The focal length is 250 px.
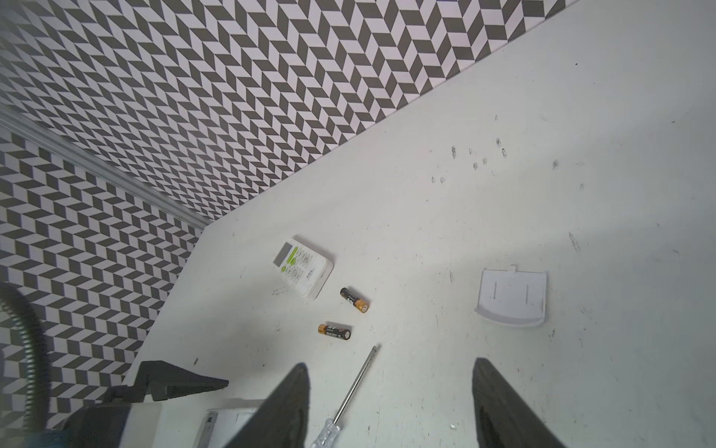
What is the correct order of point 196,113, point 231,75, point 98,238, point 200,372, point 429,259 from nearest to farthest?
point 429,259, point 200,372, point 231,75, point 196,113, point 98,238

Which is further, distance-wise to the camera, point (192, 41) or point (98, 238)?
point (98, 238)

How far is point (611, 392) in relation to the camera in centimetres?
14.2

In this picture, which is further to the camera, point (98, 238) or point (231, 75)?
point (98, 238)

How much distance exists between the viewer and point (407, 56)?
0.41 meters

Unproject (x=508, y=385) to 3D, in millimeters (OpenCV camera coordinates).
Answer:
(36, 41, 74)

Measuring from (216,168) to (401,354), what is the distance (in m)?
0.67

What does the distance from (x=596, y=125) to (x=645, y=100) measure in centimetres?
3.6

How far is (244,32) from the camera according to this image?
399mm

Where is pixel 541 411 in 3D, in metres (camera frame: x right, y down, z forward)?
(0.097, 0.101, 0.155)

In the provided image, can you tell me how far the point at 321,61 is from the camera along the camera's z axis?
423 millimetres

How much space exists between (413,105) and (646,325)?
1.300 feet

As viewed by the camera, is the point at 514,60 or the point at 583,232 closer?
the point at 583,232

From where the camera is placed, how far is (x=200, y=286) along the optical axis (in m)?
0.57

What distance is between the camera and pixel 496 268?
21.4 centimetres

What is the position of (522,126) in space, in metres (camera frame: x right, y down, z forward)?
(0.151, -0.115, 0.274)

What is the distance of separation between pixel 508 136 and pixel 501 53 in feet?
0.52

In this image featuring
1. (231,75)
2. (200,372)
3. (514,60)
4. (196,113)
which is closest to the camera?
(514,60)

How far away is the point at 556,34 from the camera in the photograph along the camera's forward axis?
316 mm

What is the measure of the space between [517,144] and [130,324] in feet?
3.10

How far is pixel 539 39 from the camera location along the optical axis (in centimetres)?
32.8

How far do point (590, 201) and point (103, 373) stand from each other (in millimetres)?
979

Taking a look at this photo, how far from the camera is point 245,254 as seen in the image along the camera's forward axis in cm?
51.7
